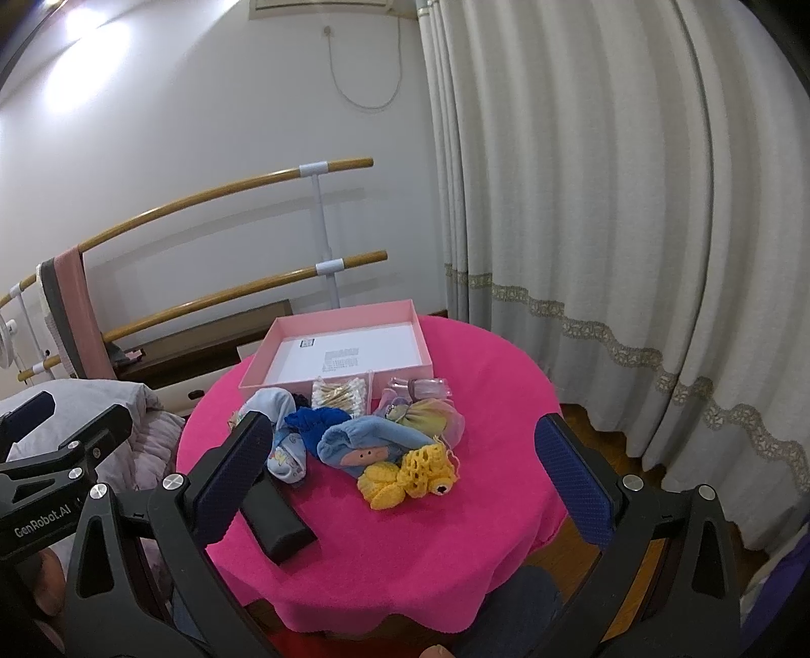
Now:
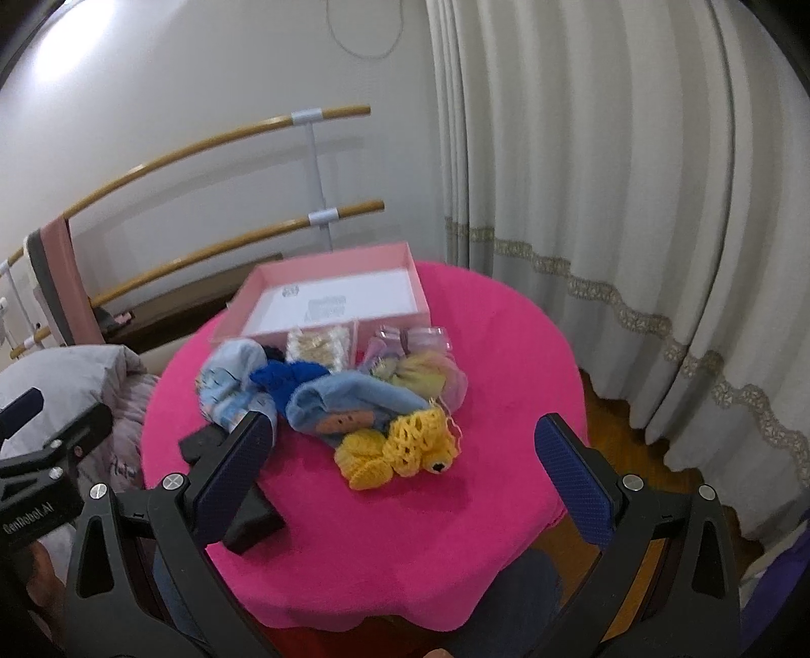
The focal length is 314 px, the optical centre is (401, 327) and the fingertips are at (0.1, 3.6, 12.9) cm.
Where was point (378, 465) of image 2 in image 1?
[394, 488]
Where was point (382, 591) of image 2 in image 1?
[395, 591]
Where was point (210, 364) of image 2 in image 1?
[246, 408]
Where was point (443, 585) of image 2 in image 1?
[446, 584]
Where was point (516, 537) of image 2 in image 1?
[506, 544]
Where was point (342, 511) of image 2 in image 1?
[363, 528]
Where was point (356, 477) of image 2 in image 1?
[376, 499]
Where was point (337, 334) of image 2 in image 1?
[356, 384]
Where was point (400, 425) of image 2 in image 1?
[411, 457]
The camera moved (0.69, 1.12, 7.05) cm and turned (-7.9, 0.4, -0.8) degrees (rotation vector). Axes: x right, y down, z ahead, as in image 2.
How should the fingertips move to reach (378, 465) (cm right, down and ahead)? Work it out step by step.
In image 1: (394, 488)
Lens distortion: too large to triangulate
Depth ~ 23.5 cm
Right of the camera ~ -1.8 cm
Down from the camera ~ 11.1 cm
Offset = (right, down, depth) - fingertips = (-1.8, 11.1, 23.5) - (0.1, 3.6, 12.9) = (-1.9, 7.5, 10.6) cm
Between the fingers? no
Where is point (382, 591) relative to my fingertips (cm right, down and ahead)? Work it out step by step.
In image 1: (395, 591)
Lens distortion: too large to triangulate
Depth ~ 16.6 cm
Right of the camera ~ -1.3 cm
Down from the camera ~ 19.1 cm
Offset = (right, down, depth) - fingertips = (-1.3, 19.1, 16.6) - (0.1, 3.6, 12.9) = (-1.4, 15.5, 3.7) cm
Between the fingers? no
